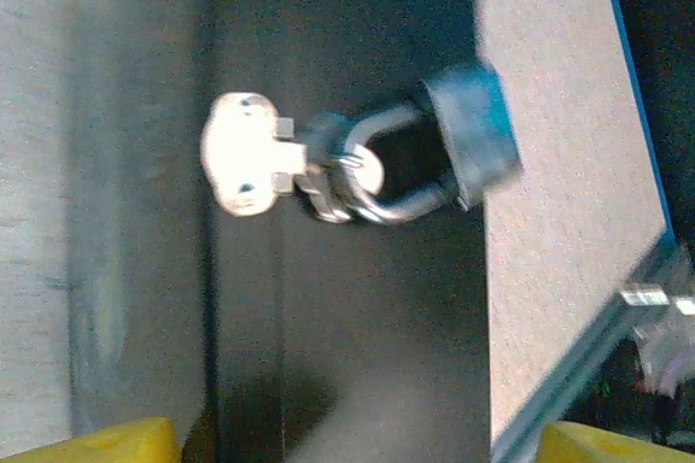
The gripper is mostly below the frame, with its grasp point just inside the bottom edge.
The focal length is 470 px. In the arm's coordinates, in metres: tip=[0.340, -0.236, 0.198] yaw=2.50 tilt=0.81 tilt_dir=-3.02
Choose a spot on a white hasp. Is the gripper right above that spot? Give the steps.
White hasp: at (247, 153)
Spot straight below the gripper: (314, 428)
Gap right in the image ≈ -0.019 m
Gap up in the image ≈ 0.058 m
Image right, in the arm's axes = (cos(yaw), sin(yaw)) = (cos(2.50), sin(2.50)) = (-0.801, 0.598)
Image up, in the arm's axes = (-sin(yaw), cos(yaw)) = (-0.598, -0.801)
Move = gap right × image right + gap up × image up = -0.019 × (-0.801, 0.598) + 0.058 × (-0.598, -0.801) = (-0.019, -0.058) m
Target = tip + move = (0.340, -0.236) + (-0.019, -0.058) = (0.321, -0.294) m
Length of the move = √((-0.019)² + (-0.058)²) = 0.061 m
Lined up (within 0.02 m)? 0.061 ≥ 0.02, so no
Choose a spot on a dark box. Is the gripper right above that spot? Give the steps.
Dark box: at (362, 382)
Spot straight below the gripper: (314, 428)
Gap right in the image ≈ 0.015 m
Gap up in the image ≈ 0.009 m
Image right, in the arm's axes = (cos(yaw), sin(yaw)) = (cos(2.50), sin(2.50)) = (-0.801, 0.598)
Image up, in the arm's axes = (-sin(yaw), cos(yaw)) = (-0.598, -0.801)
Move = gap right × image right + gap up × image up = 0.015 × (-0.801, 0.598) + 0.009 × (-0.598, -0.801) = (-0.017, 0.002) m
Target = tip + move = (0.340, -0.236) + (-0.017, 0.002) = (0.323, -0.234) m
Length of the move = √((-0.017)² + 0.002²) = 0.017 m
Lined up (within 0.02 m)? 0.017 < 0.02, so yes
